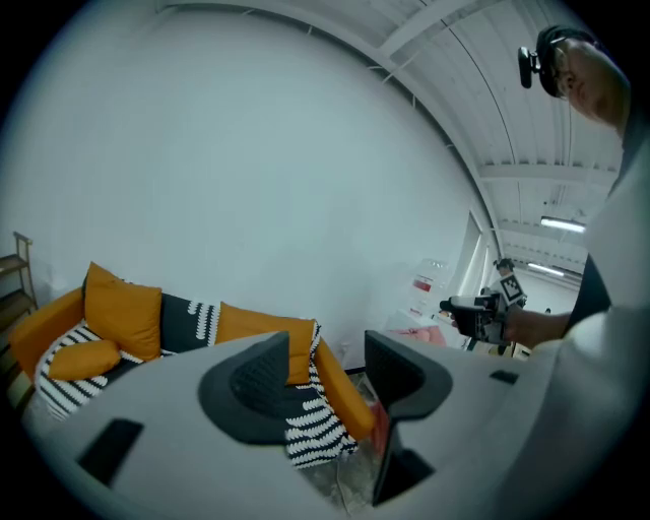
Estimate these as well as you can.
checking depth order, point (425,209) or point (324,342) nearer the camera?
point (324,342)
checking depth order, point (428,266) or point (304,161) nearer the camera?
point (304,161)
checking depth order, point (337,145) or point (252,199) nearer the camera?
point (252,199)
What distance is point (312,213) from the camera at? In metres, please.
0.84
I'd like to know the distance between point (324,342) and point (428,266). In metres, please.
0.99
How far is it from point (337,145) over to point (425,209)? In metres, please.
0.98
